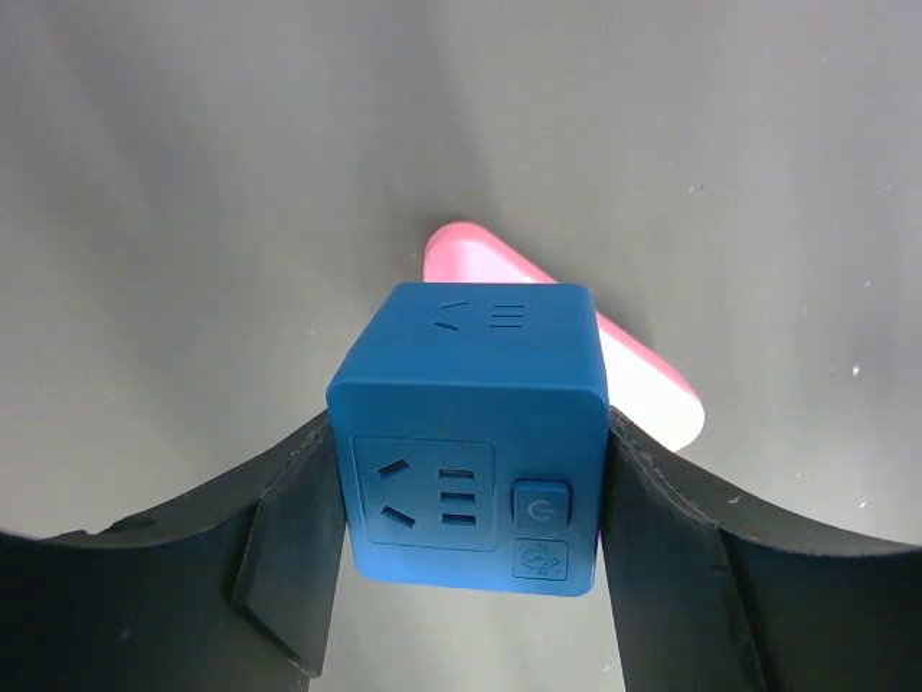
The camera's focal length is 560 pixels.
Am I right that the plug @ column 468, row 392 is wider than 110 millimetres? no
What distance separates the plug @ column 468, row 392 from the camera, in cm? about 11.1 centimetres
